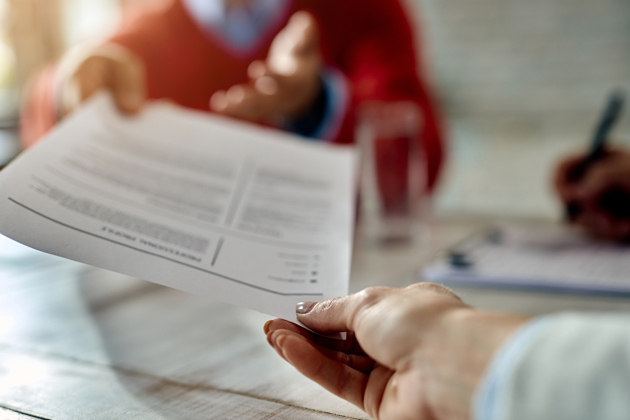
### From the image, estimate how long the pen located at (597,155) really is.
It measures roughly 13.0 centimeters.

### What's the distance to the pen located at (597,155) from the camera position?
Roughly 65.5 centimeters from the viewpoint.

